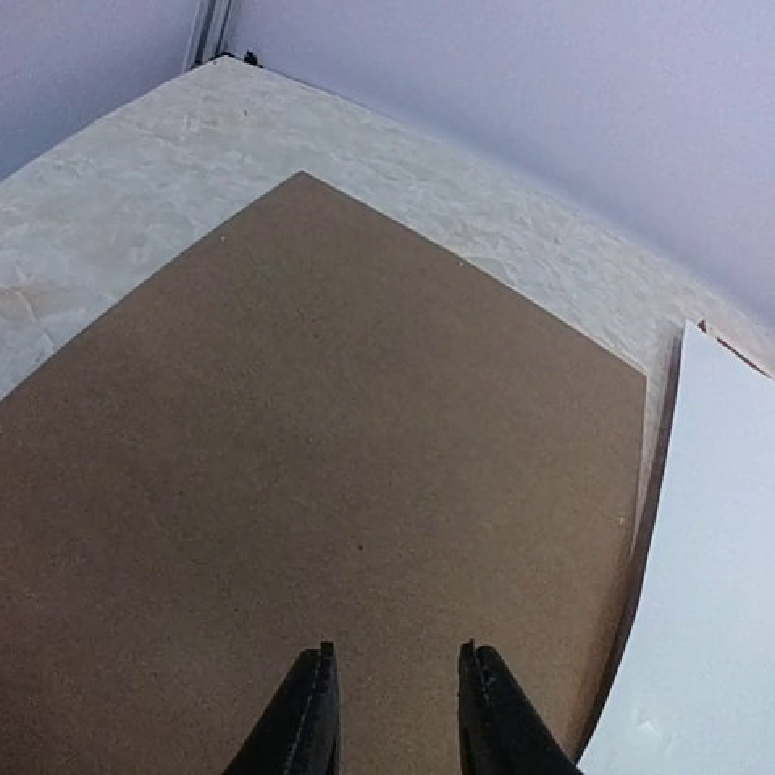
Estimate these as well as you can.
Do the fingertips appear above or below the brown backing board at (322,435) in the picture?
Below
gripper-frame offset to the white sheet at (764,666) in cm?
Right 22.8 centimeters, down 18.4 centimeters, forward 10.3 centimeters
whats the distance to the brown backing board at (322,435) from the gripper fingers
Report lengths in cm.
17.7 centimeters
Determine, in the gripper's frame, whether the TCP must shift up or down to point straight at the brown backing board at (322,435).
Down
